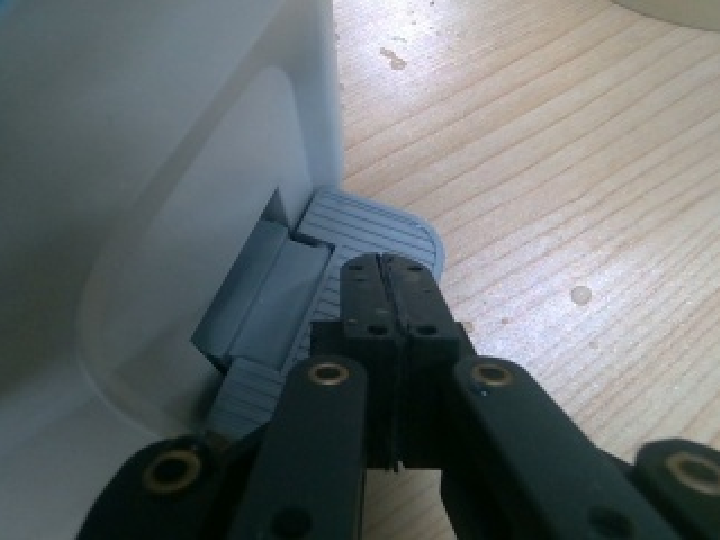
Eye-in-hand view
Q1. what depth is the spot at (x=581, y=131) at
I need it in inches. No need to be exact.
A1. 6 in

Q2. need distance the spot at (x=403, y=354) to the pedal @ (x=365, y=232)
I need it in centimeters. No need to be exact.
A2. 6 cm

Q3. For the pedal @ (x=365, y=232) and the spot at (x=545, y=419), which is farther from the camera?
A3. The pedal @ (x=365, y=232)

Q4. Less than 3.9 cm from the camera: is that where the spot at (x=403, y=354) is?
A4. Nope

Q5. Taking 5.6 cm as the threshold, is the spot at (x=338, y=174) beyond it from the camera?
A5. Yep

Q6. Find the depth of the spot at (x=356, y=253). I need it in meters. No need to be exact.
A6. 0.13 m

